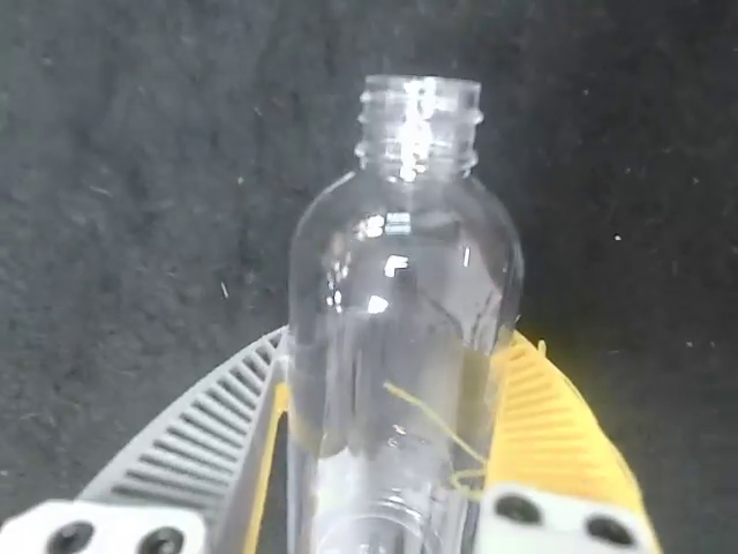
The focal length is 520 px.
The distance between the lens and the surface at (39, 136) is 10.6cm.
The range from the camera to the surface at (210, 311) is 12.0cm.
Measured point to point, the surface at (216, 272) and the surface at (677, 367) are 10.6cm apart.
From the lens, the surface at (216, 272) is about 11.6cm away.
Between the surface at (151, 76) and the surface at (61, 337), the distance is 6.5cm.
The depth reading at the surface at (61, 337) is 12.4cm.
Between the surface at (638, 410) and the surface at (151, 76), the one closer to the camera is the surface at (151, 76).
